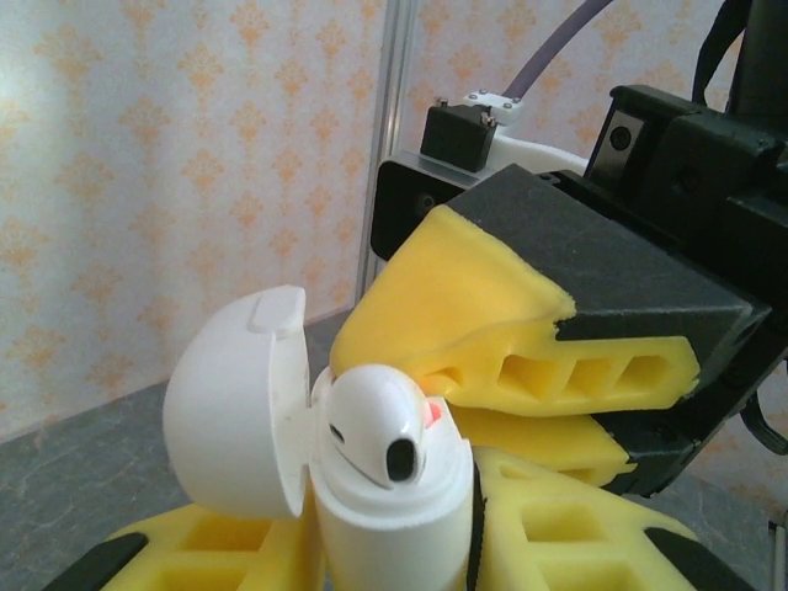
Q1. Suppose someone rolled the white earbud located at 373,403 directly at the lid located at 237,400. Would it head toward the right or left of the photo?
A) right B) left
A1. B)

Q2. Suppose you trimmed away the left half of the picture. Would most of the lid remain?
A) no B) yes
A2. A)

